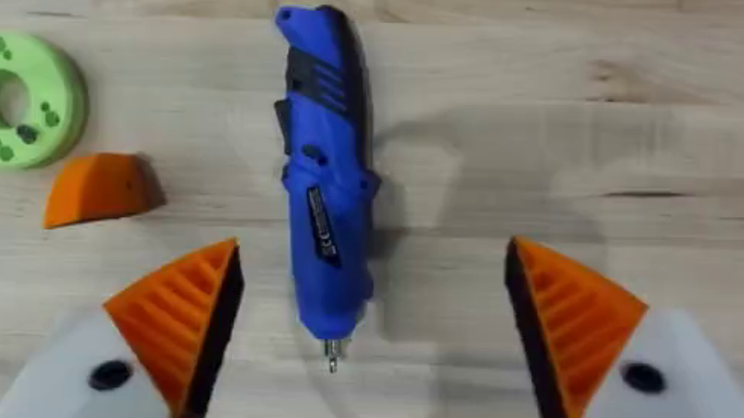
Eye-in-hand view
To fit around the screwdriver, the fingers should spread 0.060 meters.
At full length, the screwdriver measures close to 0.202 meters.
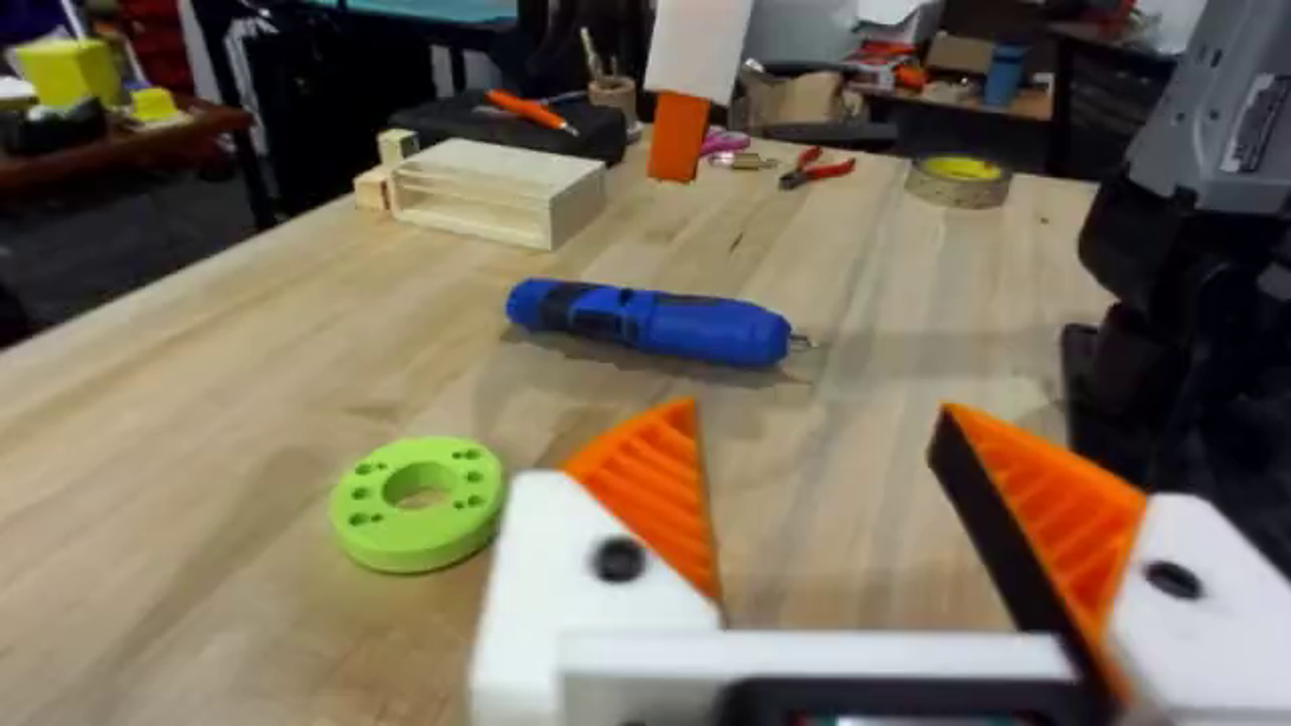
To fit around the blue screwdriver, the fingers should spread 0.045 meters.
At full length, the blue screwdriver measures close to 0.208 meters.
